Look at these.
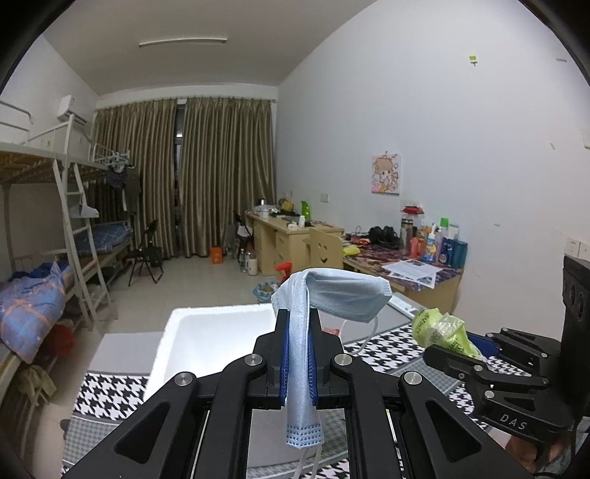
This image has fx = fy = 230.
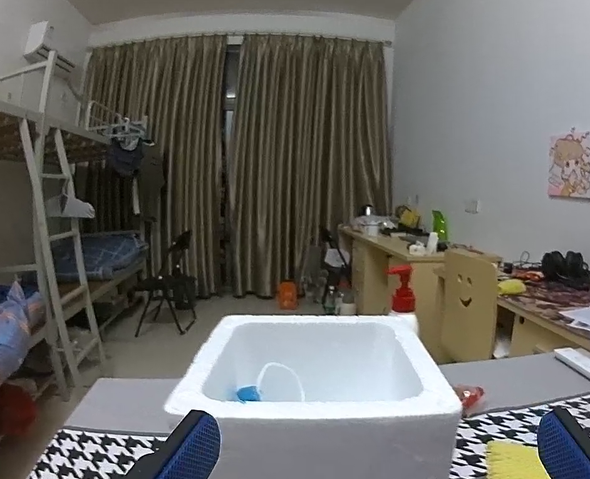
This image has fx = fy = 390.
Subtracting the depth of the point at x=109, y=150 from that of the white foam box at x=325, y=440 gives -2.54 meters.
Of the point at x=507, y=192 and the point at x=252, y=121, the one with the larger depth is the point at x=252, y=121.
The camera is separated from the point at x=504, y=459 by 0.25 meters.
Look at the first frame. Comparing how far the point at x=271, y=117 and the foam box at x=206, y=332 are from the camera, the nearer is the foam box at x=206, y=332.
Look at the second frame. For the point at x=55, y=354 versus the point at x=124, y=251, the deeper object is the point at x=124, y=251.
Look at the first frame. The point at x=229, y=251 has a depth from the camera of 3.53 meters.
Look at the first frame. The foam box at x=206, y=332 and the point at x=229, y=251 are 3.38 meters apart.
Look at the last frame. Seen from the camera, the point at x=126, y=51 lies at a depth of 3.63 meters.
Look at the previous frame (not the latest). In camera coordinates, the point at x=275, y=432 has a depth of 0.18 meters.
